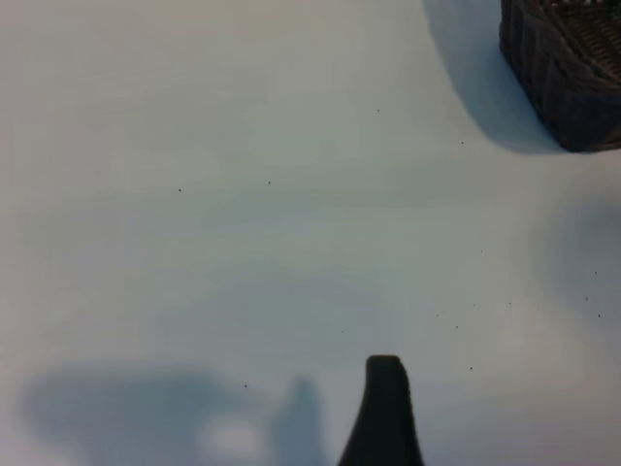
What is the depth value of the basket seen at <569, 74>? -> approx. 33.5 cm
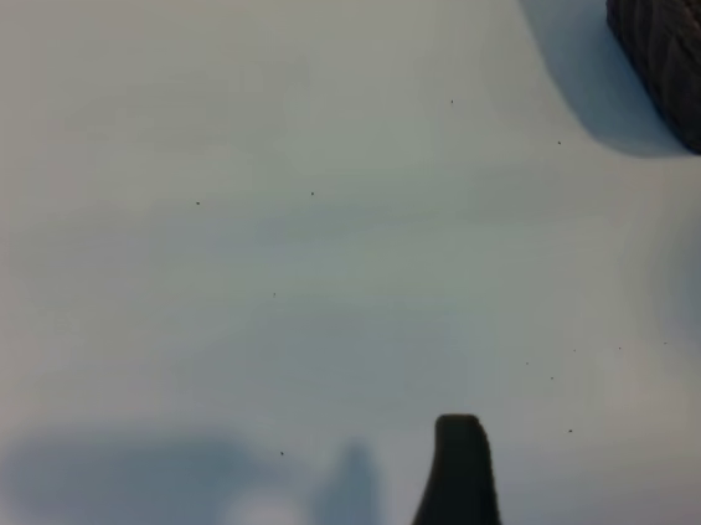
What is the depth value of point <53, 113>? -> approx. 36.8 cm
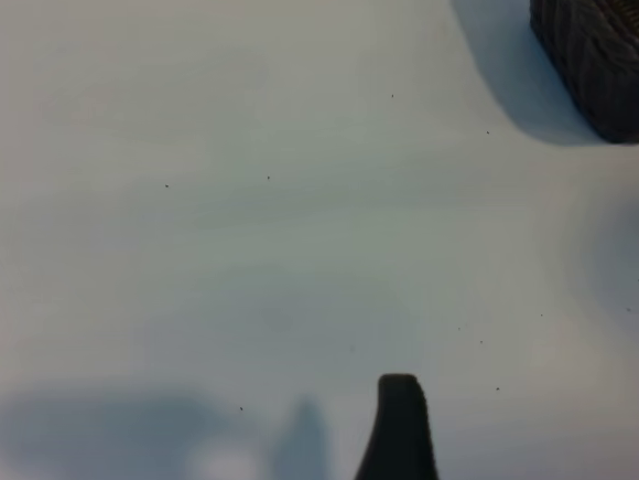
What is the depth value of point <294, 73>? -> approx. 38.3 cm
